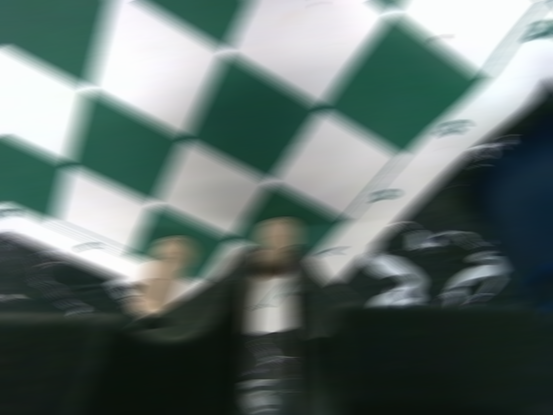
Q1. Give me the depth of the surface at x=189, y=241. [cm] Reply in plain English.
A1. Maybe 17.6 cm.

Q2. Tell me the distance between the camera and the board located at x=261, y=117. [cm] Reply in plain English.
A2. 13.5 cm from the camera.

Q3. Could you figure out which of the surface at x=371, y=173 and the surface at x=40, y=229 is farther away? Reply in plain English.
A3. The surface at x=40, y=229, by depth.

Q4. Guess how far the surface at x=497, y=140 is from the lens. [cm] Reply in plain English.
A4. Around 13.5 cm.

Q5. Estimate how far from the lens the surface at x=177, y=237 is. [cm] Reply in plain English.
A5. That's 17.4 cm.

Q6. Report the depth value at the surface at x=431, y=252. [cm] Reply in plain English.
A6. That's 17.0 cm.

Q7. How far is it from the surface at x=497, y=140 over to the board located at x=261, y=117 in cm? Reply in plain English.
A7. Around 8.7 cm, point to point.

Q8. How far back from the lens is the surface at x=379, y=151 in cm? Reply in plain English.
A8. 13.9 cm or so.

